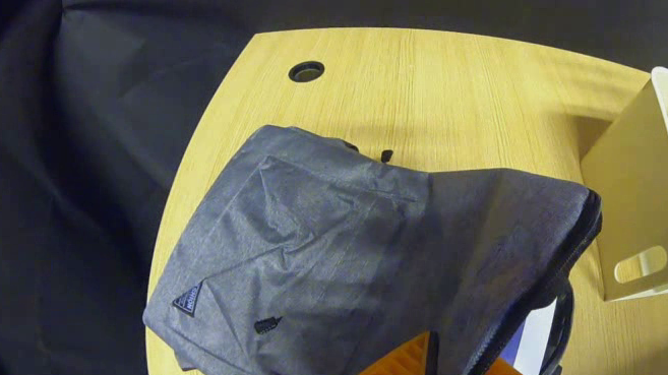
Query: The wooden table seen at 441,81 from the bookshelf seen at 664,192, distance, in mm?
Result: around 355 mm
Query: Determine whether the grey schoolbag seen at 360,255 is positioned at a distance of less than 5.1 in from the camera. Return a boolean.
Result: false
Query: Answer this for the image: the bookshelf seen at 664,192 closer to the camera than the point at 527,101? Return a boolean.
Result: true
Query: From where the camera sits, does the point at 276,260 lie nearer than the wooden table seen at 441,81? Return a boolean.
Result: true
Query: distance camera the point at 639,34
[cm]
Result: around 34.1 cm
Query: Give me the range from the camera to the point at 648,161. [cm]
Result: around 21.3 cm
